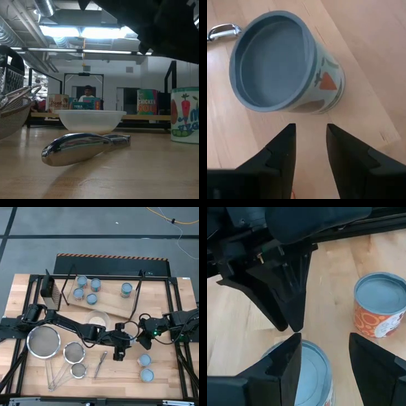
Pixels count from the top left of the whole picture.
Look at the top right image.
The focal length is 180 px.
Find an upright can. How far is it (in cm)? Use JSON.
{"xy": [286, 66], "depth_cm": 11.4}
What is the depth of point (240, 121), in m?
0.227
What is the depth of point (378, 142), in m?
0.153
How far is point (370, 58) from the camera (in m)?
0.163
